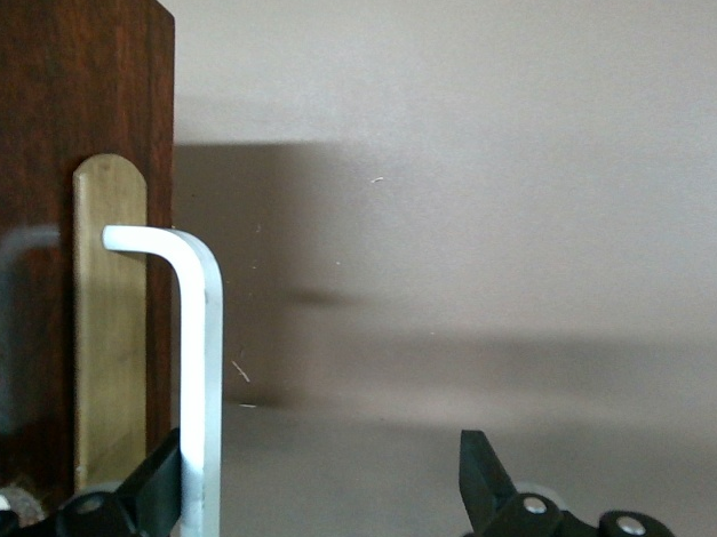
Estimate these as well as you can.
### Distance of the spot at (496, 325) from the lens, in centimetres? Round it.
26 centimetres.

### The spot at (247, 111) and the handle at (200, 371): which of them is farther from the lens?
The spot at (247, 111).

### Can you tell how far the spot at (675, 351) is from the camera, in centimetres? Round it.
24 centimetres.

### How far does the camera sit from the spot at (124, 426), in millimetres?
145 millimetres.

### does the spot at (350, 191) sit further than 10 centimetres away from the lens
Yes.

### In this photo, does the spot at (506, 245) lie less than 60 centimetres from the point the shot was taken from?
Yes.

